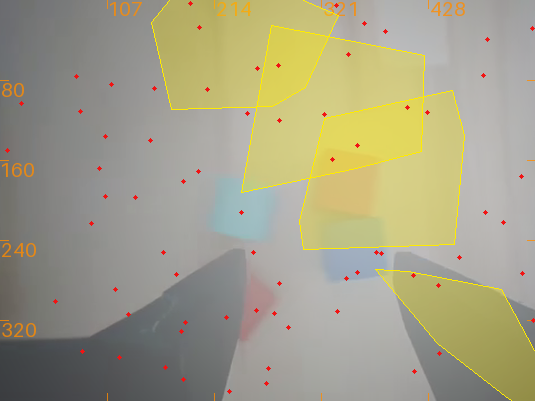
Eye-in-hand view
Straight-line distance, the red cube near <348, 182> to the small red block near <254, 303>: 79 mm.
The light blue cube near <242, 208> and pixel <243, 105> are 63 mm apart.
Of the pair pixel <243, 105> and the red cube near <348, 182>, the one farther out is pixel <243, 105>.
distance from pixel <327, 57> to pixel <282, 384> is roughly 191 mm
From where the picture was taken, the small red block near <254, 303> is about 190 mm away.
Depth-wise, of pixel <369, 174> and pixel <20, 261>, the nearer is pixel <369, 174>.
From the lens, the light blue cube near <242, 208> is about 193 mm away.
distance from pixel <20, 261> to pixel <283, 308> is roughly 152 mm
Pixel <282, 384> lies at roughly 205 mm from the camera.
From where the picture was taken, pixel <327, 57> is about 213 mm away.
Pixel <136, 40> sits 218 mm from the camera.
